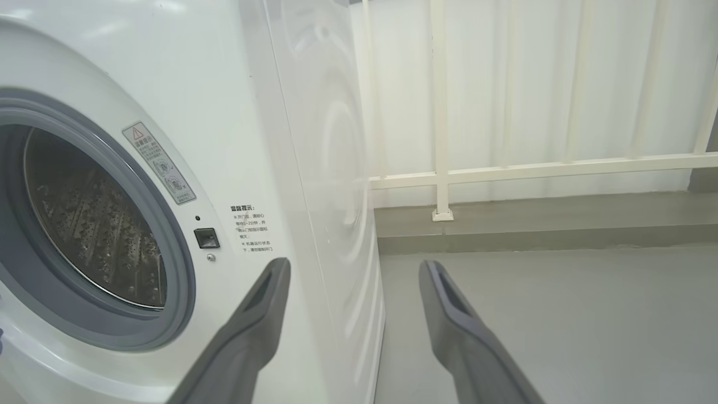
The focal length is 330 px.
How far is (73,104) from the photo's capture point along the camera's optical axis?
0.280 metres

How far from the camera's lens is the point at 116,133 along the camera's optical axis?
0.937ft

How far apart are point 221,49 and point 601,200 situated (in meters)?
1.240

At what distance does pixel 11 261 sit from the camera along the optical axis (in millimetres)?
398

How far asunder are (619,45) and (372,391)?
1078 mm

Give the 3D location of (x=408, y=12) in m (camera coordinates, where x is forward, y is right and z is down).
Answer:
(0.913, 0.135, -0.523)

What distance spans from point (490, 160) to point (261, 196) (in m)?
0.944

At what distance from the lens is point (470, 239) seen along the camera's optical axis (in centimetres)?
101.6

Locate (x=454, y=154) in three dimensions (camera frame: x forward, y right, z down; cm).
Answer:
(107.0, 30.6, -15.3)

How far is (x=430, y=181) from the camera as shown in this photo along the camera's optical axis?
1043mm

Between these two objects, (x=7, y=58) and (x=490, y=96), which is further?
(x=490, y=96)

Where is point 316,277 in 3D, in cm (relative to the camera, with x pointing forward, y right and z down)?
(33.5, -4.5, 8.0)

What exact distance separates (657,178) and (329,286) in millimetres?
1212

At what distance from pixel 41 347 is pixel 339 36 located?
0.641 meters

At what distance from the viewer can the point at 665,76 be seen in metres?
0.900

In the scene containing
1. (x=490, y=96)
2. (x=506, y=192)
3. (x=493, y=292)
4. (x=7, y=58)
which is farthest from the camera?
(x=506, y=192)

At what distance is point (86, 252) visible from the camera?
51.8 centimetres

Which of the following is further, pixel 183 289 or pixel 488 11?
pixel 488 11

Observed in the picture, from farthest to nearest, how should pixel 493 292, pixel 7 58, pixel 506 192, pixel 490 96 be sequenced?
1. pixel 506 192
2. pixel 490 96
3. pixel 493 292
4. pixel 7 58

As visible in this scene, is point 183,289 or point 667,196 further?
point 667,196

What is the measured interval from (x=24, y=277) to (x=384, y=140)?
2.970 feet

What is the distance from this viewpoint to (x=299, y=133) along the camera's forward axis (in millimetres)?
305

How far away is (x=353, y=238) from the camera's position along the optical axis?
503 mm
